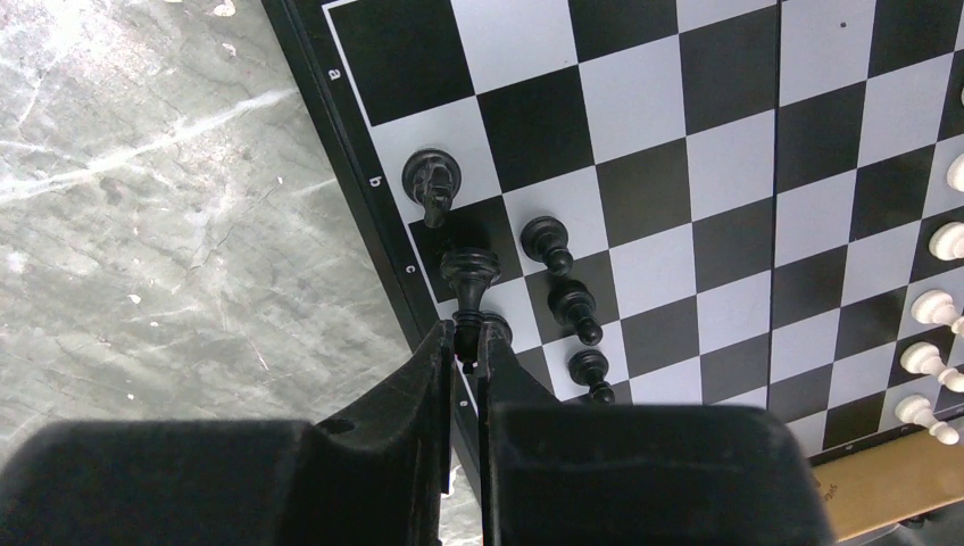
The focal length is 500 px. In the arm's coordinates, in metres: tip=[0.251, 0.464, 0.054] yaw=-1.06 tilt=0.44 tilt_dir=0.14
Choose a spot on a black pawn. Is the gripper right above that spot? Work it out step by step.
Black pawn: pixel (543, 239)
Going straight down, the gripper lands at: (468, 318)
Gap right in the picture ≈ 0.027 m
Gap up in the picture ≈ 0.022 m
Picture right, in the arm's axes = (cos(yaw), sin(yaw)) = (cos(-1.06), sin(-1.06)) = (0.489, -0.872)
Picture up, in the arm's axes = (-sin(yaw), cos(yaw)) = (0.872, 0.489)
Move = gap right × picture right + gap up × picture up = 0.027 × (0.489, -0.872) + 0.022 × (0.872, 0.489) = (0.032, -0.013) m
New position = tip + move = (0.251, 0.464) + (0.032, -0.013) = (0.283, 0.451) m
Length of the move = √(0.032² + (-0.013)²) = 0.035 m
Lined up (within 0.02 m)? 0.035 ≥ 0.02, so no
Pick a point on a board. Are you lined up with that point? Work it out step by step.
Board: pixel (731, 133)
Going straight down, the gripper lands at: (468, 318)
Gap right in the picture ≈ 0.092 m
Gap up in the picture ≈ 0.052 m
Picture right, in the arm's axes = (cos(yaw), sin(yaw)) = (cos(-1.06), sin(-1.06)) = (0.489, -0.872)
Picture up, in the arm's axes = (-sin(yaw), cos(yaw)) = (0.872, 0.489)
Move = gap right × picture right + gap up × picture up = 0.092 × (0.489, -0.872) + 0.052 × (0.872, 0.489) = (0.090, -0.055) m
New position = tip + move = (0.251, 0.464) + (0.090, -0.055) = (0.341, 0.409) m
Length of the move = √(0.090² + (-0.055)²) = 0.105 m
Lined up (within 0.02 m)? 0.105 ≥ 0.02, so no
